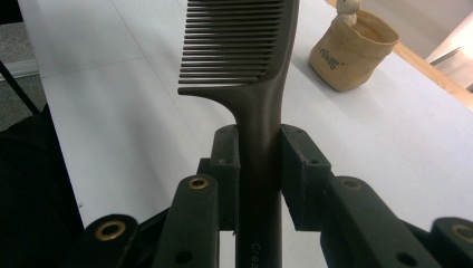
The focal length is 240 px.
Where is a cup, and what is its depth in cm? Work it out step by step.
Position in the image: (353, 53)
Edge pixels: (324, 81), (378, 17)
Span in the image = sqrt((378 - 324)**2 + (81 - 17)**2) = 84 px
Actual span ~ 10.1 cm
Distance = focal length * actual span / span in the image = 240 * 10.1 / 84 = 28.9 cm
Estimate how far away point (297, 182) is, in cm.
7.6
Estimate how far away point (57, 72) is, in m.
0.254
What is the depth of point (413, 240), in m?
0.050
